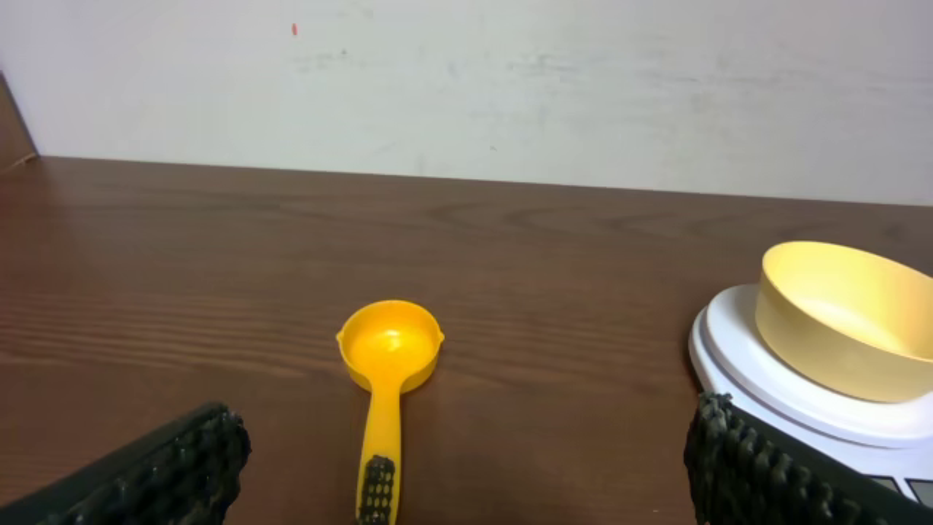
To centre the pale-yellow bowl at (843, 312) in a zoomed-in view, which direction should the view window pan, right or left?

right

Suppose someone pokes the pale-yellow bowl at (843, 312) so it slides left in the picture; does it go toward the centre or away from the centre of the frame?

toward the centre

